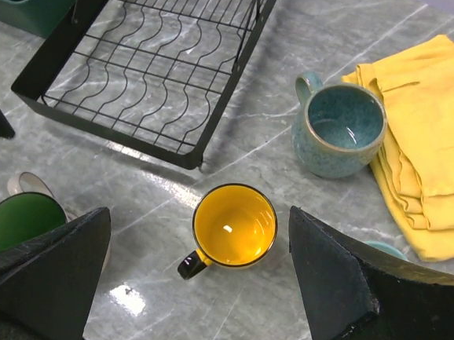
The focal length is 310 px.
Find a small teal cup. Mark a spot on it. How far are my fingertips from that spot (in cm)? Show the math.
Where the fingertips would meet: pixel (197, 215), depth: about 14.9 cm
Small teal cup: pixel (339, 126), depth: about 42.1 cm
Forward = object depth - fingertip depth = 42.1 - 14.9 = 27.2 cm
Right of the fingertips: about 18.5 cm
Down from the fingertips: about -8.7 cm
Distance = sqrt(forward^2 + right^2 + down^2) = sqrt(27.2^2 + 18.5^2 + (-8.7)^2) = 34.0 cm
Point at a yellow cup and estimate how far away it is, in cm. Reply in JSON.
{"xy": [235, 221], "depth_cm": 39.7}
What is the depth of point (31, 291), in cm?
8.3
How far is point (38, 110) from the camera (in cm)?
44.4
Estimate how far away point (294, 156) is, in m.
0.430
